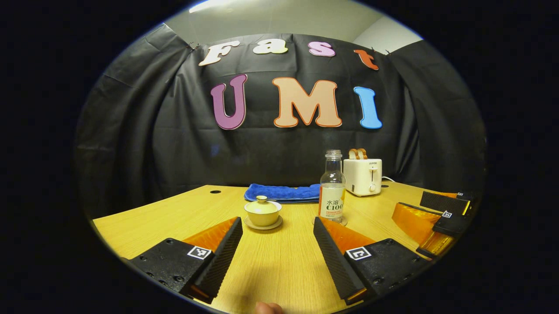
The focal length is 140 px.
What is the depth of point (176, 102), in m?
0.599
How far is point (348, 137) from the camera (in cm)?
64.1
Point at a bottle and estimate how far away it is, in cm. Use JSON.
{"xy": [332, 179], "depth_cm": 27.5}
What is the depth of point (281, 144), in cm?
66.4
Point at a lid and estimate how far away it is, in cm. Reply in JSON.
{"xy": [260, 206], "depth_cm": 28.4}
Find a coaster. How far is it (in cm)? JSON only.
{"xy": [276, 223], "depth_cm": 28.5}
